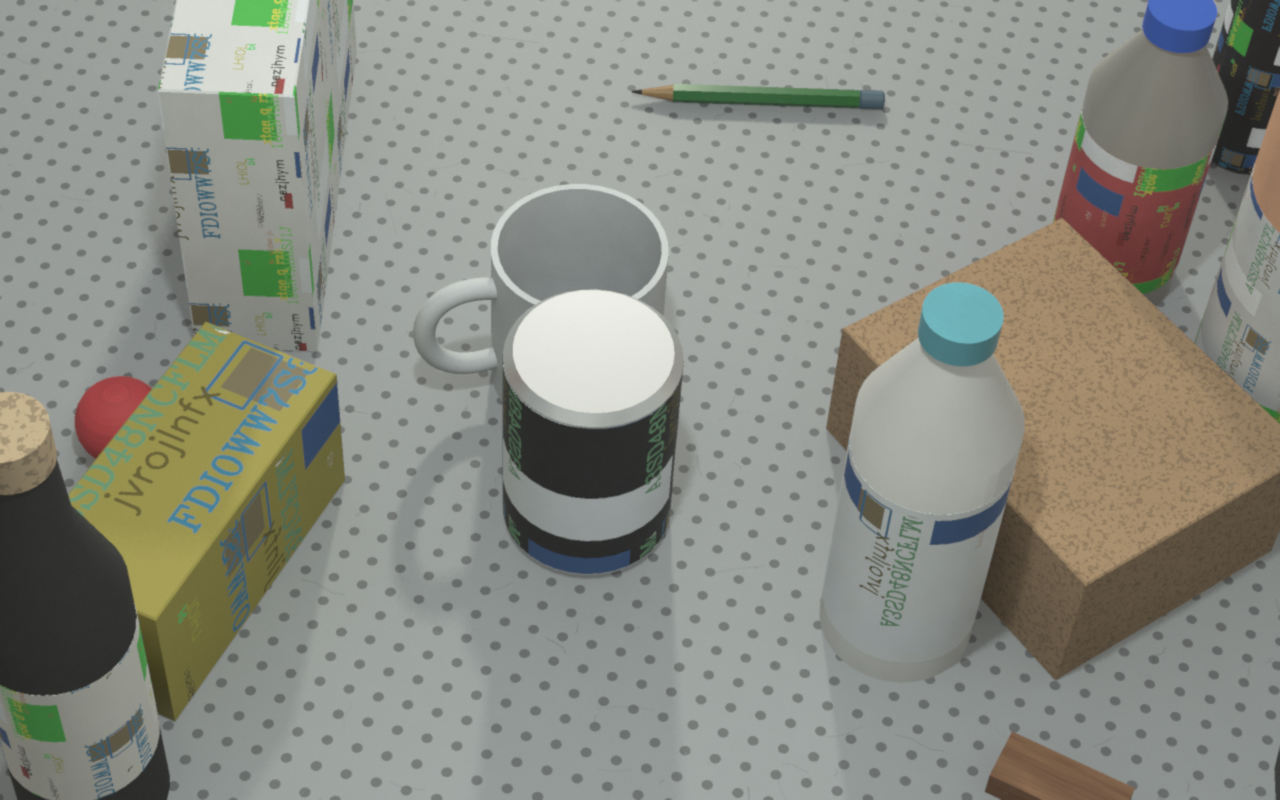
I want to know how far the box at pixel 213,495 is from the camera. Round it. 97 cm
Is the bottle at pixel 1146,144 more distant from the camera than 71 cm? Yes
the spot at pixel 231,79 further than 44 cm from cam Yes
What is the distance between the camera and the can at pixel 590,430? Round it. 97 cm
Depth check: which is nearer the camera, the spot at pixel 297,87 or the spot at pixel 754,158? The spot at pixel 297,87
Measure the straight-line distance from the bottle at pixel 1146,144 to the can at pixel 590,430. Round it. 29 cm
